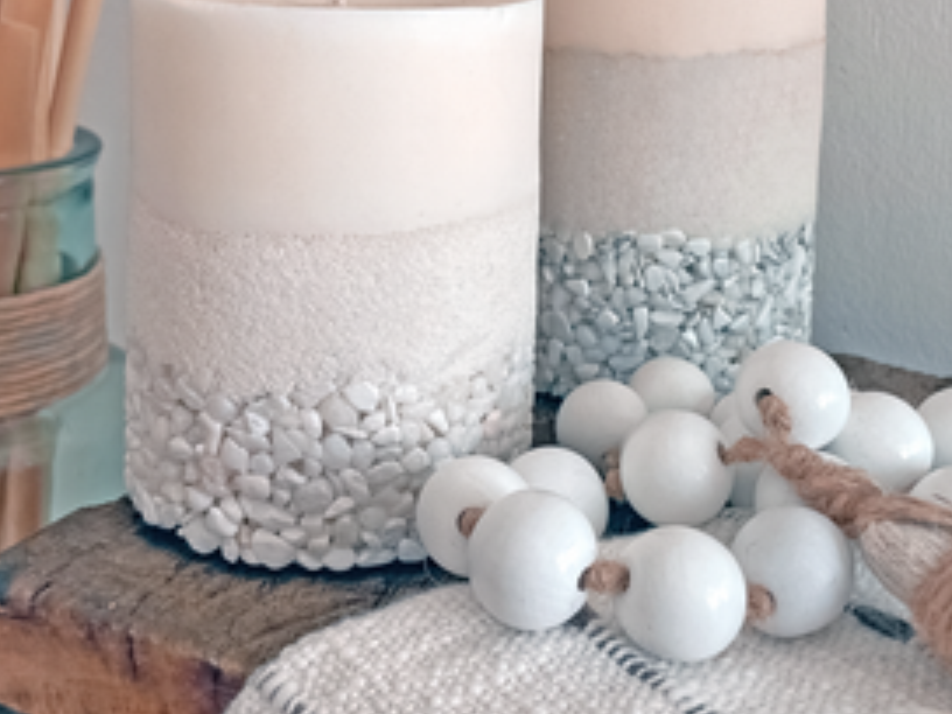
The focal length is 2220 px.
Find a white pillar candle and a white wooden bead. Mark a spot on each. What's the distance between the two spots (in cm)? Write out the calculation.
White pillar candle: at (323, 250), depth ≈ 39.6 cm
White wooden bead: at (530, 561), depth ≈ 36.6 cm
Gap across the image ≈ 6.2 cm
Depth gap = 39.6 - 36.6 = 3.0 cm
Straight-line distance = √(gap across the image² + depth gap²) = √(6.2² + 3.0²) = 6.9 cm
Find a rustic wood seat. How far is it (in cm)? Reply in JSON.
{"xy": [145, 684], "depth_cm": 39.0}
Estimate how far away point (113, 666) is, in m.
0.39
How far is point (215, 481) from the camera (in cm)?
40.6
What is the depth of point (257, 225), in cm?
39.7
